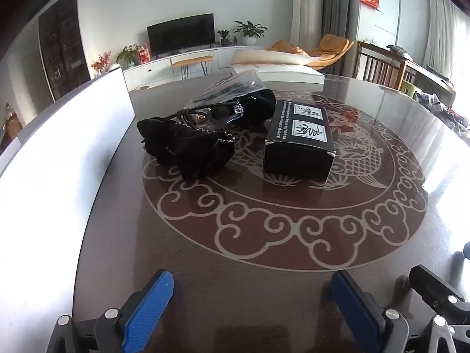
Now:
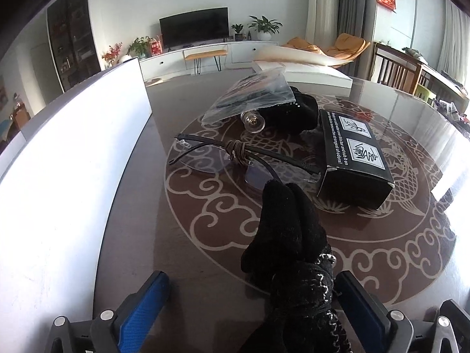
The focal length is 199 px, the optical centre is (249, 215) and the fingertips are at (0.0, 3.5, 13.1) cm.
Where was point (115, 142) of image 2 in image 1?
[97, 146]
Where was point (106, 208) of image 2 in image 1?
[86, 211]
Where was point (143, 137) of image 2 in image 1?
[125, 140]
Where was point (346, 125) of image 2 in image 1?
[299, 110]
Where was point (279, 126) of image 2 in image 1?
[242, 119]
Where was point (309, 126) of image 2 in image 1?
[268, 115]
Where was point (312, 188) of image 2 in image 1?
[264, 167]
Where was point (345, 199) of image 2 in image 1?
[294, 172]
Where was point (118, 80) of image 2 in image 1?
[103, 89]
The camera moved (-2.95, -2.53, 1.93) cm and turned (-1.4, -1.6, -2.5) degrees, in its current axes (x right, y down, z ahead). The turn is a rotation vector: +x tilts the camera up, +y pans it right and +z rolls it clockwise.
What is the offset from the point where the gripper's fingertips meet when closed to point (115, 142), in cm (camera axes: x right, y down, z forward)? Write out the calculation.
Same point in image 1: (97, 146)
Lens distortion: too large to triangulate
Estimated depth ≈ 15.6 cm
Right of the camera ≈ -13.5 cm
Down from the camera ≈ -7.4 cm
Offset = (right, down, depth) - fingertips = (-13.5, -7.4, 15.6) - (0.0, 3.5, 13.1) = (-13.5, -10.9, 2.5) cm
Between the fingers? no
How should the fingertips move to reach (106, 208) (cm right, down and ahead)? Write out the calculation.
Same point in image 1: (86, 211)
Lens distortion: too large to triangulate
Estimated depth ≈ 13.9 cm
Right of the camera ≈ -12.3 cm
Down from the camera ≈ -0.6 cm
Offset = (right, down, depth) - fingertips = (-12.3, -0.6, 13.9) - (0.0, 3.5, 13.1) = (-12.3, -4.1, 0.8) cm
Between the fingers? no
